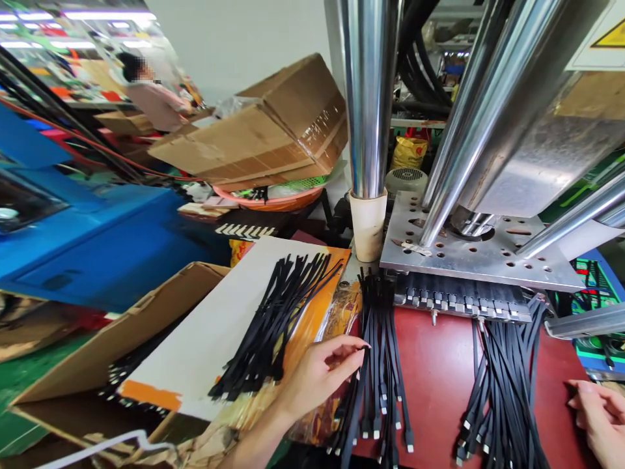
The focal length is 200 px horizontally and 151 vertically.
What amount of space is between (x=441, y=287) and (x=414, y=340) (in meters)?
0.143

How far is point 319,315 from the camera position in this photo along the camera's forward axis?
1.311ft

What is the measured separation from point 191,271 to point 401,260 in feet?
2.380

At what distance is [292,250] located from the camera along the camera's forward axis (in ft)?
1.771

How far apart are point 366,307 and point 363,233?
19.2 cm

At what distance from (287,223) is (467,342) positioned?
23.35 inches

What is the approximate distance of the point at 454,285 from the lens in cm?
28.8

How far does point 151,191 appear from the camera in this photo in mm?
879

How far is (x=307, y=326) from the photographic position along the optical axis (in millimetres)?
388

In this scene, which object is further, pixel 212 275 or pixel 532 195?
pixel 212 275

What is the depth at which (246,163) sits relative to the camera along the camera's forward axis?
1.735 ft

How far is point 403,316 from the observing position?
14.28 inches

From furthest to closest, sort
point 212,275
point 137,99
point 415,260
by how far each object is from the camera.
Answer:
point 137,99 → point 212,275 → point 415,260

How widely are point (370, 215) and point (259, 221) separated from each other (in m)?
0.451

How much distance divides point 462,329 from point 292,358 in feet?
1.004

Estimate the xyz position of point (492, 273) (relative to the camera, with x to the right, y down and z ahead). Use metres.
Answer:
(0.243, 0.073, 0.223)

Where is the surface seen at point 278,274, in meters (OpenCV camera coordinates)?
(-0.067, 0.116, 0.492)

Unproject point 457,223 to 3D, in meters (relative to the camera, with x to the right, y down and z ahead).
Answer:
(0.232, -0.024, 0.281)

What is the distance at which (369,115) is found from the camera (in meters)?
0.206

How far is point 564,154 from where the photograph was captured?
0.117m

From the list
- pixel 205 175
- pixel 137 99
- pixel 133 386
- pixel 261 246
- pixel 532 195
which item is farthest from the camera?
pixel 137 99

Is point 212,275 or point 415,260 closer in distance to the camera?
point 415,260

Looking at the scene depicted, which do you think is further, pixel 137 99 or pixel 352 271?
pixel 137 99
